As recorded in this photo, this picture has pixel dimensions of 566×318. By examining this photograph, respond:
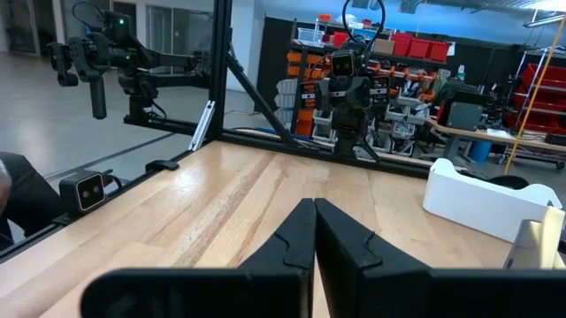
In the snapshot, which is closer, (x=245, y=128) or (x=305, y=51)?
(x=245, y=128)

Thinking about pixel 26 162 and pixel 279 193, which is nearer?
pixel 279 193

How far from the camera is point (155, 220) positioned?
0.398m

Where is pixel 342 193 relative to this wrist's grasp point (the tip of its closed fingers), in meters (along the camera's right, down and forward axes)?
(0.105, 0.046, 0.462)

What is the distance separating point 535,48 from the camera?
3481mm

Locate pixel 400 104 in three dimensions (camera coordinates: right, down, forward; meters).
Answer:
(0.894, -0.433, 2.206)

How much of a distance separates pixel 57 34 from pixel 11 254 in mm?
5740

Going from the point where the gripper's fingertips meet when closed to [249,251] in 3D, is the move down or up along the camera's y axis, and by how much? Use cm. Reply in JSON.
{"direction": "down", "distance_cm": 9.6}

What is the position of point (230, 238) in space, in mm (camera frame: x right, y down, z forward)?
(-73, 104, 384)

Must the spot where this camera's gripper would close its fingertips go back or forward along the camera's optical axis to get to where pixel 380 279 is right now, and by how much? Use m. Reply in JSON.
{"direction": "back", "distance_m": 0.059}

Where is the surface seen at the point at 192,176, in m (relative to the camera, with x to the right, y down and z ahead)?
(-0.176, 0.030, 0.547)

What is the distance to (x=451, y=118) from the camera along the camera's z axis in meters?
2.086

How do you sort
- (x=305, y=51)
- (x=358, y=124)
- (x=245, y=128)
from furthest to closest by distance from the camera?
(x=305, y=51)
(x=245, y=128)
(x=358, y=124)

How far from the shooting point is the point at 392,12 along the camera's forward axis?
410.4 centimetres

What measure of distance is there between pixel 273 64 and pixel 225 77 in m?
3.057

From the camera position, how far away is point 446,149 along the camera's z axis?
2.505 metres

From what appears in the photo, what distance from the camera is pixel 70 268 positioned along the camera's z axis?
29.6 centimetres

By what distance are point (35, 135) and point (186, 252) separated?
3411mm

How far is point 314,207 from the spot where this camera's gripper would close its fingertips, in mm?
14

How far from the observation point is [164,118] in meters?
0.819

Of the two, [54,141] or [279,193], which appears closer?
[279,193]

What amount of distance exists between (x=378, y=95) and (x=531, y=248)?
0.346m

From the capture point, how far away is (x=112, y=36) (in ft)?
2.250

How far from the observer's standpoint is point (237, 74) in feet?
2.349

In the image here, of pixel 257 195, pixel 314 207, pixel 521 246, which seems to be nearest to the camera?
pixel 314 207

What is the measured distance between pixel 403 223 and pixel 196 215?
33.8 cm

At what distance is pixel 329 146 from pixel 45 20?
5663 mm
